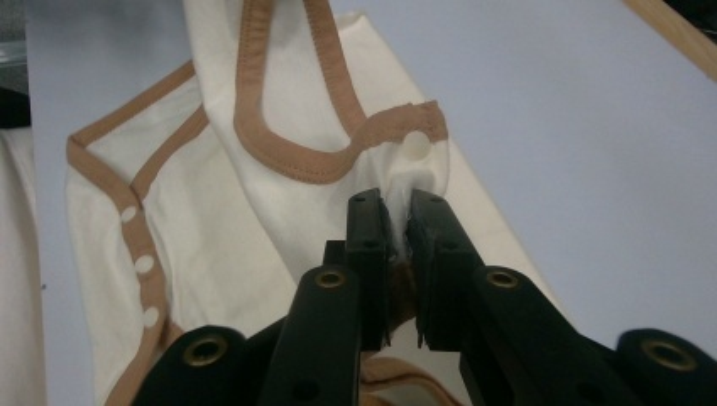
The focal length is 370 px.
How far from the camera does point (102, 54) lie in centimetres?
24.1

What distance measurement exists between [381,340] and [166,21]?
0.285m

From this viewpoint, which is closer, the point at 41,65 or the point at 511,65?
the point at 41,65

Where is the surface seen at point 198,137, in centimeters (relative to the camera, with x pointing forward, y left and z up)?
(21.7, 9.4, 3.8)

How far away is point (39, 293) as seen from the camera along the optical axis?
18.9 centimetres

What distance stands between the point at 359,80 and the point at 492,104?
9.8cm

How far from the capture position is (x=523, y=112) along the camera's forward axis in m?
0.266

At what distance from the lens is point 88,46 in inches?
9.59

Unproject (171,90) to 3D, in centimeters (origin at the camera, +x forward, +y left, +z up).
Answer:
(23.3, 11.9, 7.1)

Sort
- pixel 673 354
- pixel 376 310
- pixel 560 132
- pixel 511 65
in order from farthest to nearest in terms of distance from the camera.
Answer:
pixel 511 65 → pixel 560 132 → pixel 376 310 → pixel 673 354

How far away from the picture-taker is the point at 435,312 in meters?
0.076

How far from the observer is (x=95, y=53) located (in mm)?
241

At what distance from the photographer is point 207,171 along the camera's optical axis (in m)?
0.207

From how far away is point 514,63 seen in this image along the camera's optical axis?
0.955 feet

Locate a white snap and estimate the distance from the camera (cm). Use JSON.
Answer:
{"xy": [415, 146], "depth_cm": 9.5}

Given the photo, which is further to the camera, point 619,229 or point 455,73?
point 455,73

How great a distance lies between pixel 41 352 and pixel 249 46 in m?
0.178
